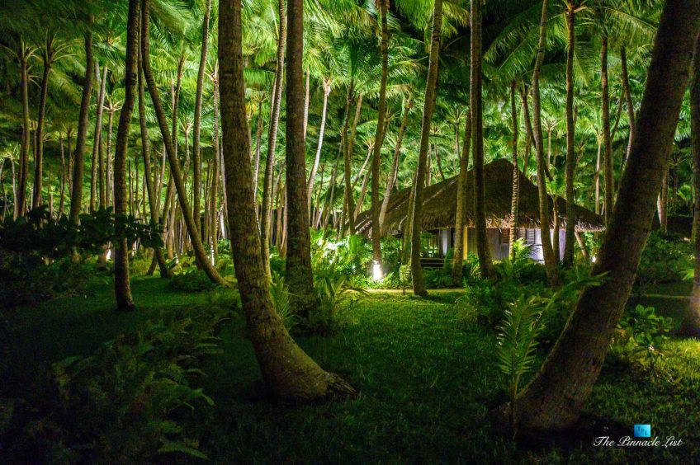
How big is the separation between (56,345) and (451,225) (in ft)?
47.8

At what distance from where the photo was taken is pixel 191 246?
32.6m

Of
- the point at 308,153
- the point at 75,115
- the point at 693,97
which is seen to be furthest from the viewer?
the point at 308,153

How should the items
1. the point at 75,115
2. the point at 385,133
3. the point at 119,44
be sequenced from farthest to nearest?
1. the point at 385,133
2. the point at 75,115
3. the point at 119,44

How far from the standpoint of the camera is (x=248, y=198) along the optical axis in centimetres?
366

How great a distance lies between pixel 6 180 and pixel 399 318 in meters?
41.1

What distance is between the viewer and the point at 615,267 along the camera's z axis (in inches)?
118

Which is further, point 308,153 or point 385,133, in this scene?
point 308,153

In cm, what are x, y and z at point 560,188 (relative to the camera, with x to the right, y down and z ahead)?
(919, -193, 1630)

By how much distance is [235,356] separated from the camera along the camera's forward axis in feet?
16.0

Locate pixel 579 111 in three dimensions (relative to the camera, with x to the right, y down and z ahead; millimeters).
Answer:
(15859, -8342, 25703)

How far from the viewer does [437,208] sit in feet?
59.2

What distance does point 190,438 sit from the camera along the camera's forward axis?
122 inches

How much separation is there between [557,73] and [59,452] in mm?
21250

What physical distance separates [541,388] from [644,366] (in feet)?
7.60

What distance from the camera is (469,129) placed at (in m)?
12.6

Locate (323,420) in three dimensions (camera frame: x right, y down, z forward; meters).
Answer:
(-0.23, 1.69, 3.33)

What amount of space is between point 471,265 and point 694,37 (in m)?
11.2

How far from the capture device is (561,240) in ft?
71.0

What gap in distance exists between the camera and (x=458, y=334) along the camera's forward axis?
6.14 metres

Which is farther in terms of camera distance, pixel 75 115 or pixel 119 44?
pixel 75 115

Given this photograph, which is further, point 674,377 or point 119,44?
point 119,44

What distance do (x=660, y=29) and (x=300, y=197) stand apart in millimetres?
4321
